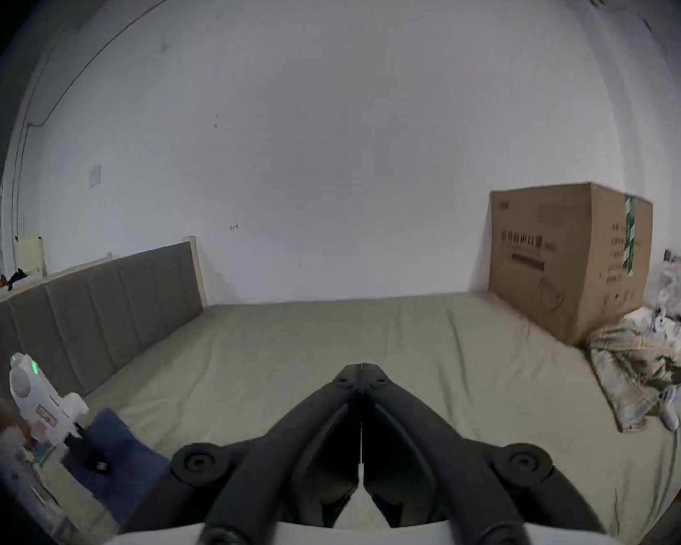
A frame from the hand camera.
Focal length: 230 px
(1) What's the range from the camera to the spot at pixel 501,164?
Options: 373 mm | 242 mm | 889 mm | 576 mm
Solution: 889 mm
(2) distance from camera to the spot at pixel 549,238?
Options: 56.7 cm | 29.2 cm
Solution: 56.7 cm
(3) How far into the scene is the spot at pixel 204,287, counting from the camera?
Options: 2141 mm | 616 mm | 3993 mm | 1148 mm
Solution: 1148 mm
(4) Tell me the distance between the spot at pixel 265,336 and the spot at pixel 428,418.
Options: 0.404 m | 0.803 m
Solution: 0.803 m
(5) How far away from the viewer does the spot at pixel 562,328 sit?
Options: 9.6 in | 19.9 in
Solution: 19.9 in
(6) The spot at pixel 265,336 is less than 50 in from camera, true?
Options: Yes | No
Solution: Yes
